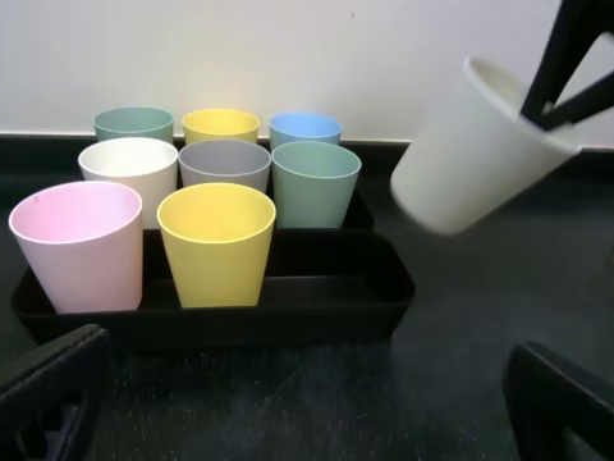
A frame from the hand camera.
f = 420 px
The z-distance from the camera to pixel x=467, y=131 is 8.1 inches.
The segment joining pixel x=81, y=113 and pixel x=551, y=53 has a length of 17.3 inches.
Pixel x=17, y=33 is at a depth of 15.5 inches.
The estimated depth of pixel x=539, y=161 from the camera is 8.1 inches.
